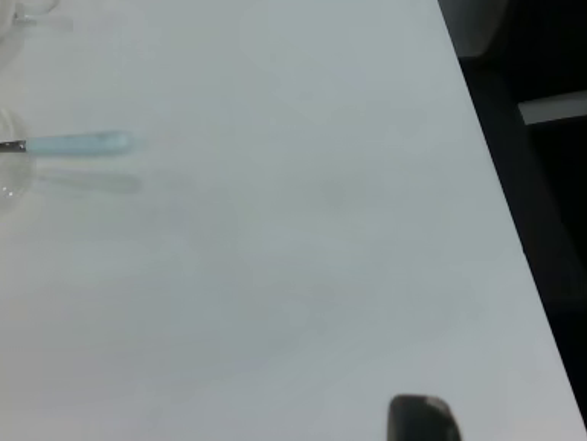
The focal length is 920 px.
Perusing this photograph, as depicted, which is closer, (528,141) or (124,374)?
(124,374)

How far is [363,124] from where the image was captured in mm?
577

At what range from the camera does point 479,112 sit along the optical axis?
79.2 cm

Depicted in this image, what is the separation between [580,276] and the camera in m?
0.722

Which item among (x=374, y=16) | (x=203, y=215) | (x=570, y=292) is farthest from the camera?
(x=570, y=292)

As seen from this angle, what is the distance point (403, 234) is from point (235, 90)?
0.138 metres

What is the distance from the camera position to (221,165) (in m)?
0.548

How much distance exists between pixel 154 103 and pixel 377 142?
0.139 meters

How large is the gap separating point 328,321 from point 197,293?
73mm

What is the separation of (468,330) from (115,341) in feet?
0.631

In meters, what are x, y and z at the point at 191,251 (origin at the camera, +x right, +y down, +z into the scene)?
(-0.057, 0.017, 0.517)

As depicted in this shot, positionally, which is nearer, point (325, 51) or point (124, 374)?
point (124, 374)

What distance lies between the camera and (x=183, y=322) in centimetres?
49.5

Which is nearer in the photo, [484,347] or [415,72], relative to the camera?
[484,347]

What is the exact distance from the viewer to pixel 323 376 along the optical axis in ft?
1.612

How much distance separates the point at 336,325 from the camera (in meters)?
0.507

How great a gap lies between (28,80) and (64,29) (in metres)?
0.045

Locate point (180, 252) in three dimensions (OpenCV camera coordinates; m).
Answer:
(-0.063, 0.018, 0.515)

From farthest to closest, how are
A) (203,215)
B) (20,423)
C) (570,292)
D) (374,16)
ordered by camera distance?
(570,292) → (374,16) → (203,215) → (20,423)

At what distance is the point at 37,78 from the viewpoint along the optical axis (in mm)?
561

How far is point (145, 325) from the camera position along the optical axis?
1.612 feet

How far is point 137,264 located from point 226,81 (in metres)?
0.139

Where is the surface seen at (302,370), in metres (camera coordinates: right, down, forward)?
(0.005, 0.079, 0.491)
